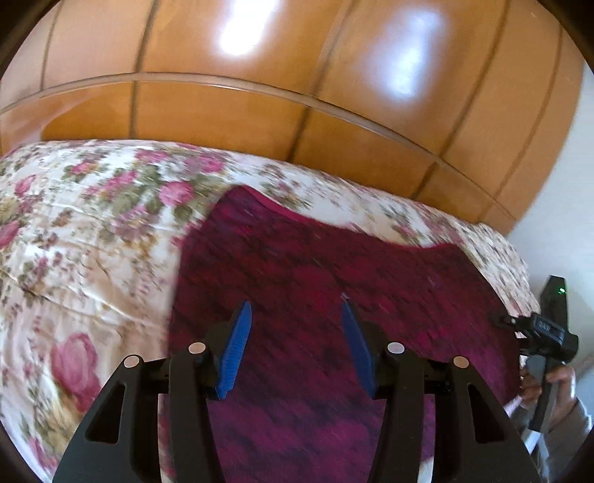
1. Quick one: depth of the spot at 256,181? Report lengths in mm. Just the number.
377
2. Can you see whether the spot at 196,145 or the spot at 201,407 is farther from the camera?
spot at 196,145
3. How long would a straight line from the spot at 256,181 to the spot at 177,368 be? Report lengths in mm. Just the number.
351
4. Let me know the depth of the spot at 100,237. Report lengths in mm. Just the number.
205
5. What distance separates the spot at 177,368 from the camera? Report lengths in mm. Just the number.
62
